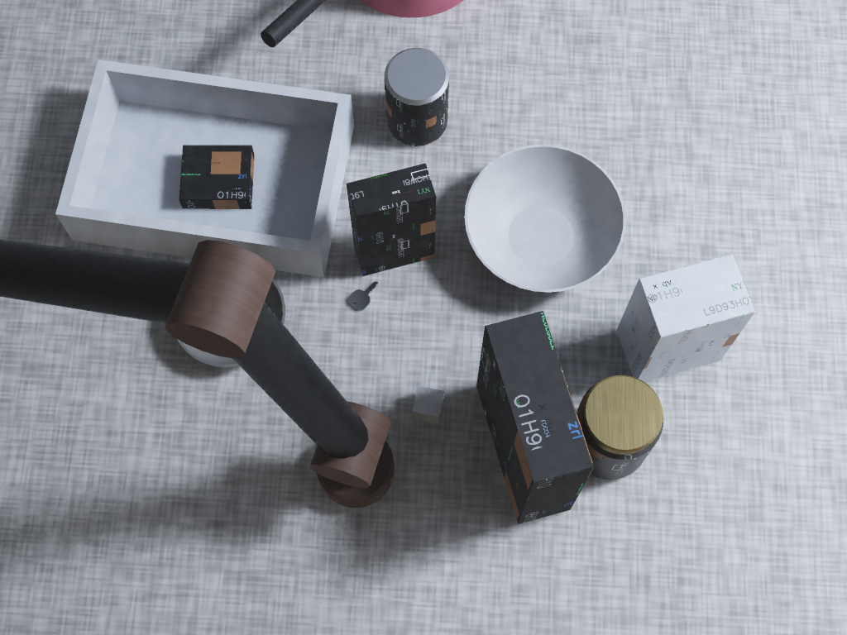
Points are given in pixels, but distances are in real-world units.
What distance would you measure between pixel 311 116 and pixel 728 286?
0.535m

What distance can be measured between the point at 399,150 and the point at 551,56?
0.743 feet

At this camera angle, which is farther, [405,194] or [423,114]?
[423,114]

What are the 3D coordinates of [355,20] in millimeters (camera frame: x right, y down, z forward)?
(-85, -372, 1625)

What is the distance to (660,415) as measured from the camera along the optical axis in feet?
4.362

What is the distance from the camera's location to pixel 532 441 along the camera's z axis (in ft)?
4.040

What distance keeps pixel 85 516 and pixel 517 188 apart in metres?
0.614

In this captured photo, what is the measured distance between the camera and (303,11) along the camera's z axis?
58.08 inches

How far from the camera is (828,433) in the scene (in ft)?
4.750

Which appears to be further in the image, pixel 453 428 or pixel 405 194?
pixel 453 428

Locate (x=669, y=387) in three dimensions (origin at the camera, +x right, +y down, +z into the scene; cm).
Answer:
(27.7, 7.9, 146.5)

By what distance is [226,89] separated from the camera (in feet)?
4.965

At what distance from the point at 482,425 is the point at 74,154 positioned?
55.5cm

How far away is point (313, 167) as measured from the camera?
155.3cm

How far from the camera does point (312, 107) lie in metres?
1.520

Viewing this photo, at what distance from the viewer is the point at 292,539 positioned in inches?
55.40

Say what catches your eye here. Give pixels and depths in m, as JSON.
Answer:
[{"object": "can", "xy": [416, 96], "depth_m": 1.465}]
